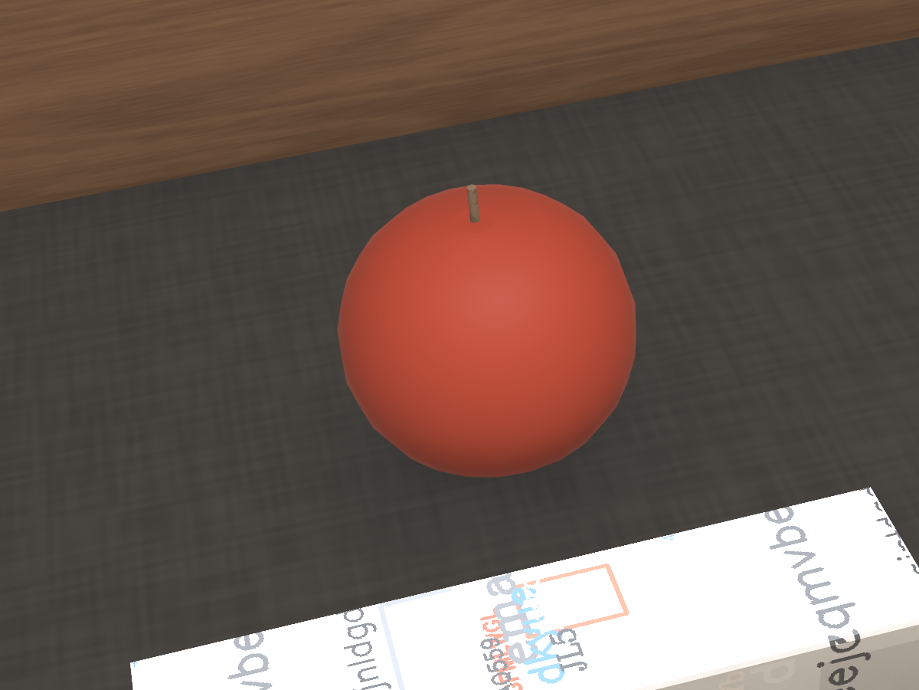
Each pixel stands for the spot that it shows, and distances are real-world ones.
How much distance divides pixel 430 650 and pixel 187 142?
27.8 cm

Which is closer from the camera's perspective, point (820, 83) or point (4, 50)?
point (4, 50)

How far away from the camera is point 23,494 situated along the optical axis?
498mm

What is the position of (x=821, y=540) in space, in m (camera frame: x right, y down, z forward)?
(0.083, 0.045, 0.404)

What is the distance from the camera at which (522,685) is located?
0.380 m

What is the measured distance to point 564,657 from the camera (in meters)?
0.385

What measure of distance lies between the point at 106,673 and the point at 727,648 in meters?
0.161

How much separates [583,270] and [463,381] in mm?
43

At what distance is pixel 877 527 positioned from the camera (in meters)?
0.405

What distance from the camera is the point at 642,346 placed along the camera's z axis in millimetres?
521

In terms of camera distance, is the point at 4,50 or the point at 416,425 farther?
the point at 4,50

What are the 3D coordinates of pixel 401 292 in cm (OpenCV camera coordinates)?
(-1.5, -1.3, 44.3)

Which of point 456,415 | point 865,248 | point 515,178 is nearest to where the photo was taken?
point 456,415

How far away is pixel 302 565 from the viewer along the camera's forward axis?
466 millimetres

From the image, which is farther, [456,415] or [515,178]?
[515,178]

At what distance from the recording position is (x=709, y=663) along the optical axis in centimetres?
37.9

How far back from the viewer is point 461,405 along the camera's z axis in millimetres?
440

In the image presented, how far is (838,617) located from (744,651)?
23 millimetres

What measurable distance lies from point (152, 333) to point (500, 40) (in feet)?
0.539

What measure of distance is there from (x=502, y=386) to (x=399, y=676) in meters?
0.085

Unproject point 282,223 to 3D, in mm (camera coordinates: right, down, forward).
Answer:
(-59, -41, 587)

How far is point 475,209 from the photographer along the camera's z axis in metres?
0.448

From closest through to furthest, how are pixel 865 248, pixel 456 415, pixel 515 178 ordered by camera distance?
pixel 456 415 → pixel 865 248 → pixel 515 178
